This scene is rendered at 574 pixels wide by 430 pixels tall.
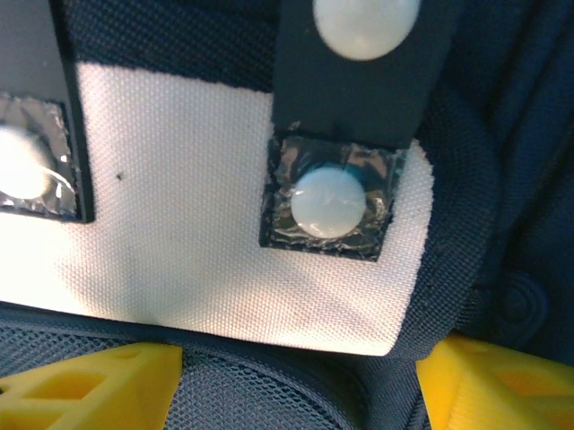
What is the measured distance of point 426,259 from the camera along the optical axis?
0.230 feet

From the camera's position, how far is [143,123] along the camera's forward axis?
6.1 centimetres

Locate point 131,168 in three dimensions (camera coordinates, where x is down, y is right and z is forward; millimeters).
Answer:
(-9, -29, 65)

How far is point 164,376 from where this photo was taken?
83 millimetres

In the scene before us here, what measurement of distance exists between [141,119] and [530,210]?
0.080 metres

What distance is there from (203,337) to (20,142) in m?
0.055

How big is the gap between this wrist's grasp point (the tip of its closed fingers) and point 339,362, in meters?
0.013

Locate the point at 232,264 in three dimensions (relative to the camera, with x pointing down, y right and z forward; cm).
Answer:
(1.0, -1.2, 7.3)

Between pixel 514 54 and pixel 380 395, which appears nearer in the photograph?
pixel 514 54

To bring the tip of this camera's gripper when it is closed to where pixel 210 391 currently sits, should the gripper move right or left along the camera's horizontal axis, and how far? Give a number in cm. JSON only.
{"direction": "left", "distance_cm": 2.1}

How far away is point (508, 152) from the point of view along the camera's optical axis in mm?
67

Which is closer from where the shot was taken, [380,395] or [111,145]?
[111,145]

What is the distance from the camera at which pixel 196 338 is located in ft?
0.275

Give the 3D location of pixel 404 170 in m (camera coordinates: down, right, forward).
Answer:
(-0.009, 0.022, 0.065)

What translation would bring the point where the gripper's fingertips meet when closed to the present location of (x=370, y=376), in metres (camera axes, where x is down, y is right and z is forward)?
(0.008, 0.021, 0.001)

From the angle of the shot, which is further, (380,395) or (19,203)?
(380,395)

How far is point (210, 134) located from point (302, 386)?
0.205 ft

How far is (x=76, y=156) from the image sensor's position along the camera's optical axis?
0.064 metres

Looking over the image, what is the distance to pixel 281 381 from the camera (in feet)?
0.275

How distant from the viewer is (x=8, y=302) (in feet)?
0.279

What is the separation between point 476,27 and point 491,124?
0.018 m

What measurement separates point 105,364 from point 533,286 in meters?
0.093

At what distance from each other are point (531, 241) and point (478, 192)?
0.073ft

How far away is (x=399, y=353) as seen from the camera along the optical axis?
0.262ft
